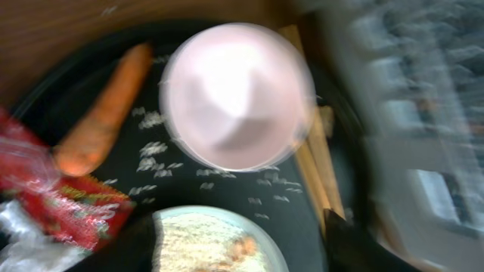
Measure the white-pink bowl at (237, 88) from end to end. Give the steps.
True size ≈ 12.2 cm
Edge pixels: (215, 26), (259, 169)
Size in the image = √((259 − 215)² + (169 − 26)²) = 150 px
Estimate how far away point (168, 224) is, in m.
0.22
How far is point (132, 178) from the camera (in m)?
0.23
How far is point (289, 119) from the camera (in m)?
0.23
